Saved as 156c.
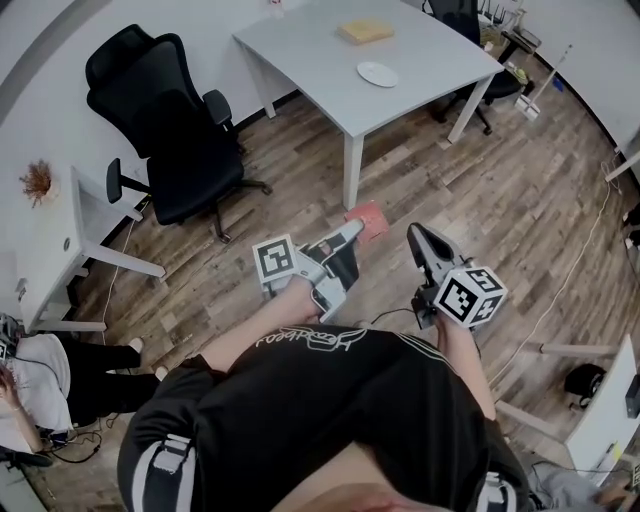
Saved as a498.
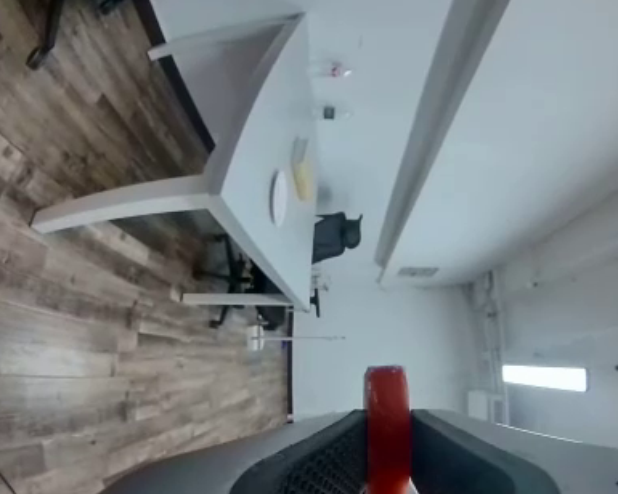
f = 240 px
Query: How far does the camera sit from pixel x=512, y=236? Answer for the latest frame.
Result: Around 6.2 ft
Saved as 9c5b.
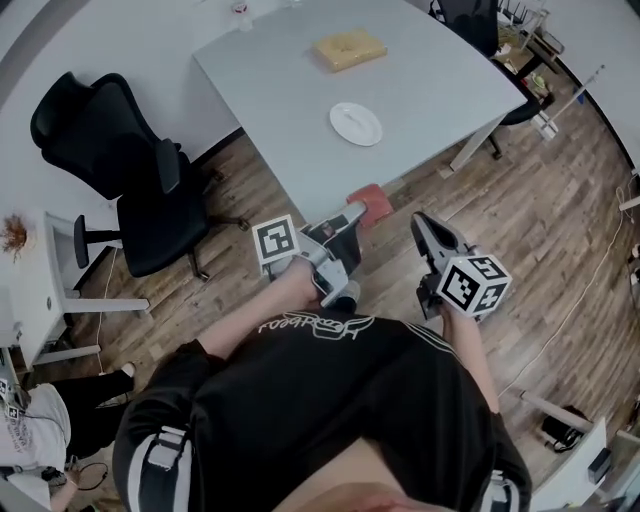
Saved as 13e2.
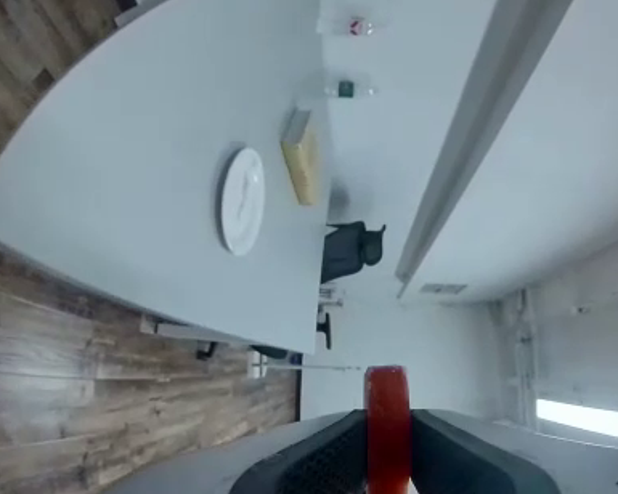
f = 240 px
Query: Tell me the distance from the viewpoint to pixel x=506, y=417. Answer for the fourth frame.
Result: Around 7.0 ft
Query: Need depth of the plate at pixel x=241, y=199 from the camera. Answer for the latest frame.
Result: Around 1.3 ft
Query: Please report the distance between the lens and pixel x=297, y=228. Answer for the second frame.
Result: Around 3.6 ft
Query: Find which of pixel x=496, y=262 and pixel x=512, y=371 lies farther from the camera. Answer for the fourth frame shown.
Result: Pixel x=512, y=371
